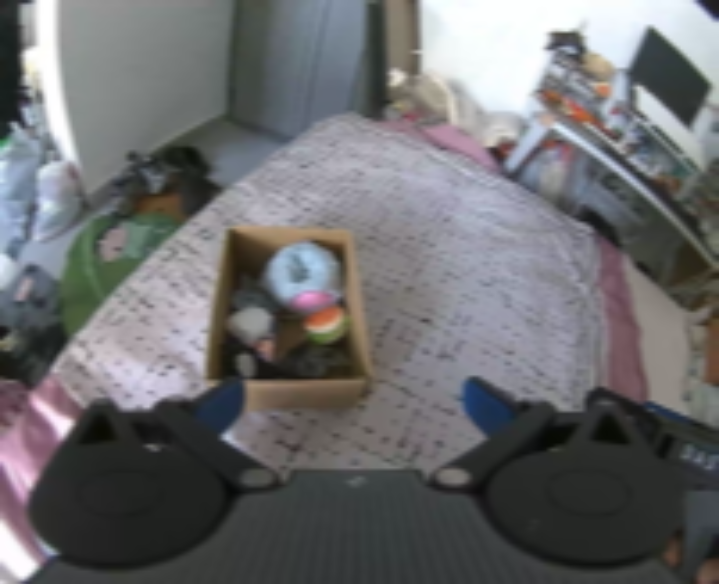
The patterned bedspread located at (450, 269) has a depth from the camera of 51.7 centimetres.
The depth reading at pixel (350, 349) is 37.4 centimetres.
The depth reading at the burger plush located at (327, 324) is 37.3 centimetres.
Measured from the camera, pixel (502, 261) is 55.9 centimetres away.
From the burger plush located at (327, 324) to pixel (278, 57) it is 147.4 centimetres.
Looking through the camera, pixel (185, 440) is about 6.8 centimetres away.
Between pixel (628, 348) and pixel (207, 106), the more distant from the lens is pixel (207, 106).
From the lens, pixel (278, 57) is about 123.0 centimetres away.
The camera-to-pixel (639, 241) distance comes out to 92.4 centimetres.
